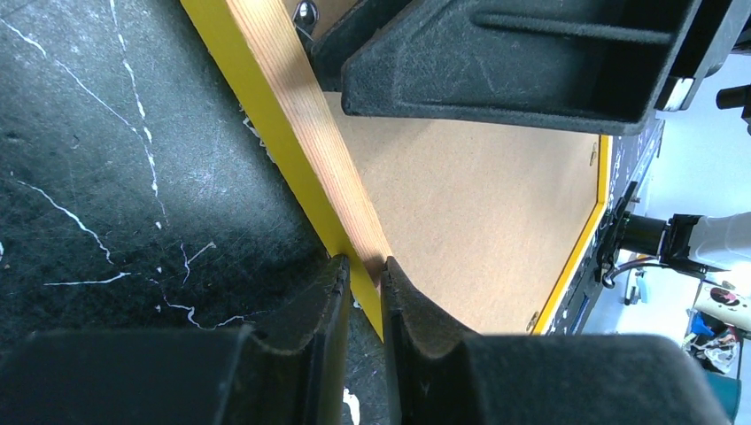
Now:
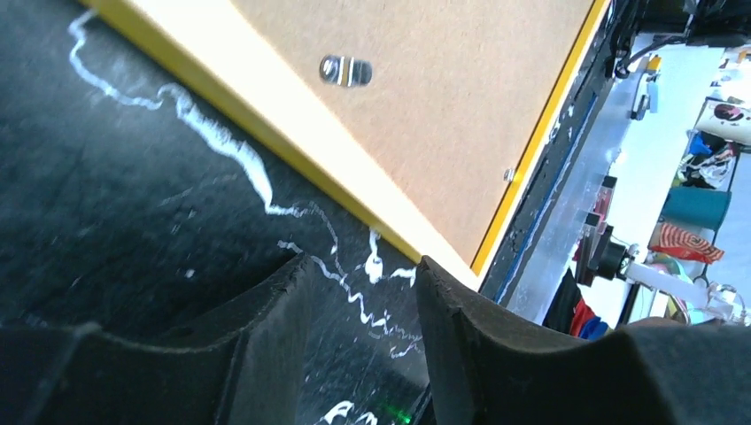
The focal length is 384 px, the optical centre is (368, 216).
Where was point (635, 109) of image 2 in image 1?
[628, 296]
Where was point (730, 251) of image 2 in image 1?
out of view
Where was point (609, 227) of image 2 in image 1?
hidden
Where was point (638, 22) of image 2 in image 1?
[618, 242]
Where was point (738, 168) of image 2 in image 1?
[743, 355]
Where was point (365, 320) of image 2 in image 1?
out of view
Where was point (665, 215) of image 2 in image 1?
hidden
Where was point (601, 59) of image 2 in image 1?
[590, 271]
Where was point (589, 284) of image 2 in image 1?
out of view
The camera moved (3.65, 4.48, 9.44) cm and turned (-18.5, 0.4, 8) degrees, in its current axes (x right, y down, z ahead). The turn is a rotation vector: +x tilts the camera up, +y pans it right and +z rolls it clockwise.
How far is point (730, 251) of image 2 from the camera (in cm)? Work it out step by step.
Match in image 1: out of view, so can't triangulate
Estimated depth ≈ 217.6 cm
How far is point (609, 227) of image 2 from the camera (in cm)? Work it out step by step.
Match in image 1: hidden, so can't triangulate
Estimated depth ≈ 107.1 cm
